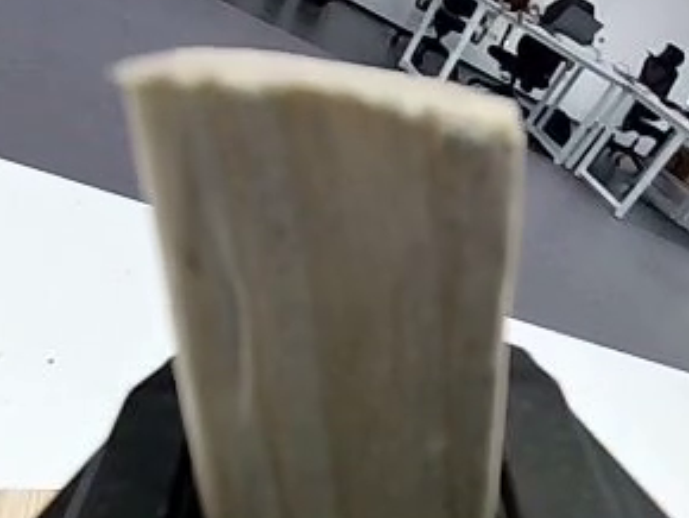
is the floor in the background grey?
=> yes, it's grey
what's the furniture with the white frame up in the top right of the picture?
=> it's a row of desks with white legs.
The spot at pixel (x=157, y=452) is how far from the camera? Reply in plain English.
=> The spot at pixel (x=157, y=452) lies at roughly 6.4 centimeters from the camera.
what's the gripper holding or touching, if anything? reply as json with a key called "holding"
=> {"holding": "a flat brownish piece with a pale, rough edge that looks like wood"}
